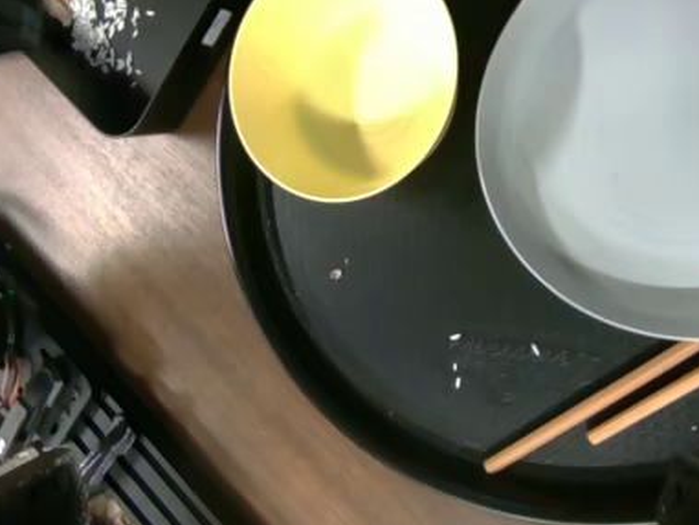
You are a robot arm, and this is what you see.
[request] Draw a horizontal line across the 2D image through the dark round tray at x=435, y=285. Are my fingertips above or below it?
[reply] below
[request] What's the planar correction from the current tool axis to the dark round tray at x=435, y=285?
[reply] right 3.7 centimetres / down 7.1 centimetres
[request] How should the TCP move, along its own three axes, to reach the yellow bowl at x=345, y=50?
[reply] left 1.2 centimetres / up 4.4 centimetres / forward 27.6 centimetres
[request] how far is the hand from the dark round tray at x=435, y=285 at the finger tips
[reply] ~23.1 centimetres
